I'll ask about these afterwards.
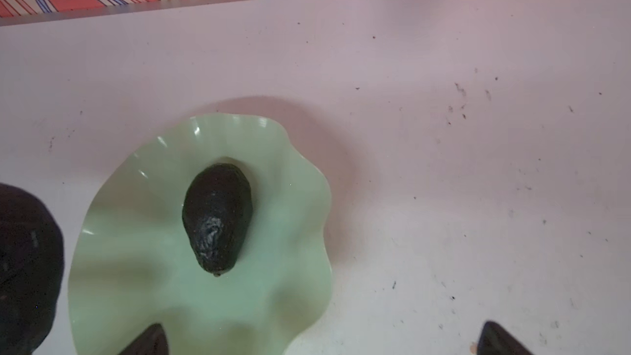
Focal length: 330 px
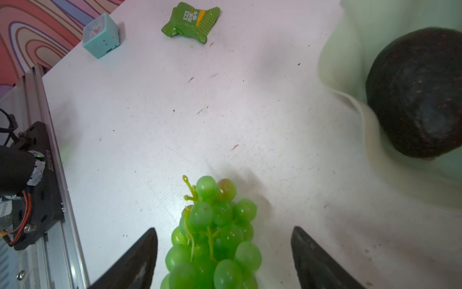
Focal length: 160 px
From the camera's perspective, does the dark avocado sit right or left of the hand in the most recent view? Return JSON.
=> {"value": "right"}
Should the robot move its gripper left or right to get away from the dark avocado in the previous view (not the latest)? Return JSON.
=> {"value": "right"}
